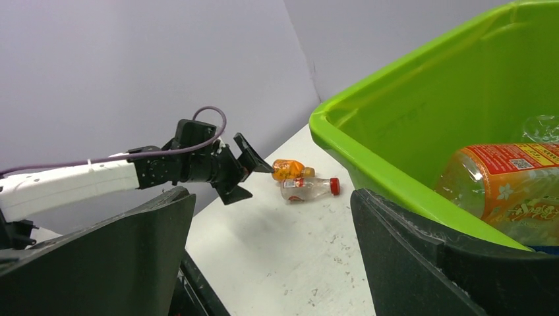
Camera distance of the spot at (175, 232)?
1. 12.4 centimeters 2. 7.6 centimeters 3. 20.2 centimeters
1
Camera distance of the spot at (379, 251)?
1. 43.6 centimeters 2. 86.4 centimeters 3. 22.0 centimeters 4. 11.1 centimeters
4
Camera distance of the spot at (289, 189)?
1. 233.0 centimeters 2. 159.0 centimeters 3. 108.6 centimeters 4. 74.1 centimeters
4
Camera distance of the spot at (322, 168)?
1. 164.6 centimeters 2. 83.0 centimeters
2
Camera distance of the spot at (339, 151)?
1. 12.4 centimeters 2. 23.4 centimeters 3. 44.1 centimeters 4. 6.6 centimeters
2
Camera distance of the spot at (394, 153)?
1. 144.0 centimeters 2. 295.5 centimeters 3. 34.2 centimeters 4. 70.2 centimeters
3
